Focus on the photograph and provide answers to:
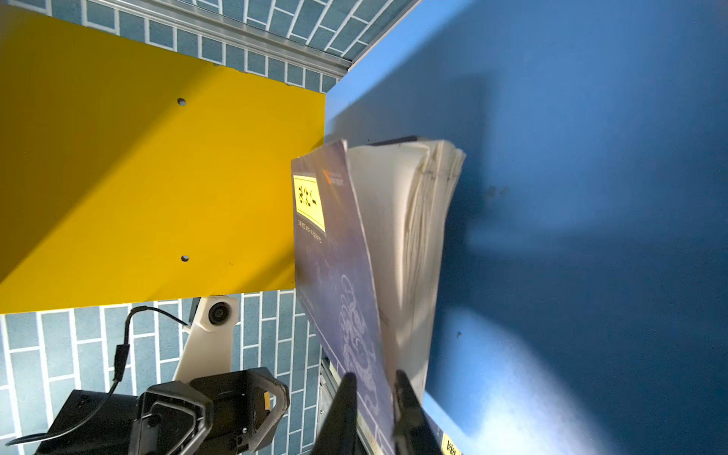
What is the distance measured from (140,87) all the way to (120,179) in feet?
0.23

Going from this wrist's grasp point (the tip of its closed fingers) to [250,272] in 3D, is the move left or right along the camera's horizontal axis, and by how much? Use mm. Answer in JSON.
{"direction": "left", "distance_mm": 122}

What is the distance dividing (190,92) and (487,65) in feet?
0.78

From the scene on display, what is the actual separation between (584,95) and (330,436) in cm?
11.5

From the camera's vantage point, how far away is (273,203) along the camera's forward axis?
10.43 inches

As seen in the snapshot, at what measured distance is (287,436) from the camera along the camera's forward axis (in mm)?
731

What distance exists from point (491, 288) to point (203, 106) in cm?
26.3

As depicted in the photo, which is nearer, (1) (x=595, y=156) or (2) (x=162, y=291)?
(1) (x=595, y=156)

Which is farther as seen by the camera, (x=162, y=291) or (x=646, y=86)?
(x=162, y=291)

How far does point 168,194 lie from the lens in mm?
223

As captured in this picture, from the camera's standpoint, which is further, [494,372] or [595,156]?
[494,372]

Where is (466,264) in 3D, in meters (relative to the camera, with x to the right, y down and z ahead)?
(0.042, 0.011, 0.111)

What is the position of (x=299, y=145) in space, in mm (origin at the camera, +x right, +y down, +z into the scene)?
(-74, -91, 268)

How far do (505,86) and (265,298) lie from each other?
651 millimetres

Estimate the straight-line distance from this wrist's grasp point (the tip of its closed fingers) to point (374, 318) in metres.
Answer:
0.02

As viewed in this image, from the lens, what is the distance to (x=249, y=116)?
0.24 m

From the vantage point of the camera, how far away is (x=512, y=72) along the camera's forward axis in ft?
0.30

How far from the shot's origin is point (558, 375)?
8.1 centimetres

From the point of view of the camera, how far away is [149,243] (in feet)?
0.73

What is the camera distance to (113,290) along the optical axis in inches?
8.50

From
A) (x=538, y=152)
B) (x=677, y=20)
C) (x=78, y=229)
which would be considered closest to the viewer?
(x=677, y=20)

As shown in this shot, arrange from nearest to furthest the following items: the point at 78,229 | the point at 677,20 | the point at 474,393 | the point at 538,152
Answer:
the point at 677,20, the point at 538,152, the point at 474,393, the point at 78,229

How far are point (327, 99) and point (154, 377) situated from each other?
0.65 m

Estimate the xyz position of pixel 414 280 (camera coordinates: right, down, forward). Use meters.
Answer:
(0.017, 0.015, 0.096)

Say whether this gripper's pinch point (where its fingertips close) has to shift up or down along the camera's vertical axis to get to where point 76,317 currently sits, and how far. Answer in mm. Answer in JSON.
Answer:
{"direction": "down", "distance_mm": 87}

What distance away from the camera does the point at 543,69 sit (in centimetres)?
8.3

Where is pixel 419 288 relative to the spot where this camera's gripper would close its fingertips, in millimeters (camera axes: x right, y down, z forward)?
(20, -32, 4)
